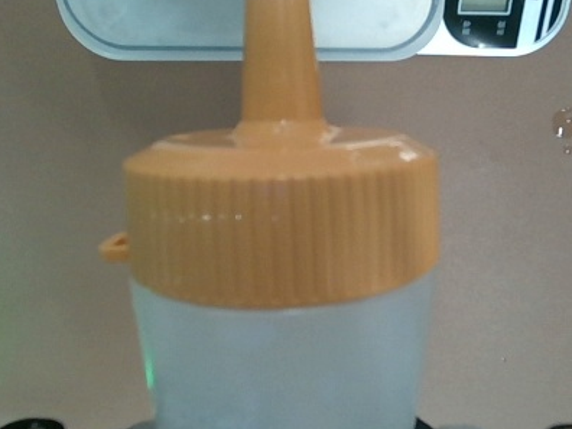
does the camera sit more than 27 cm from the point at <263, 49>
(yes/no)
No.

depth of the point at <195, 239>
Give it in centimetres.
8.7 cm.

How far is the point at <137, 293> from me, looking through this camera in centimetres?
9.7 cm.

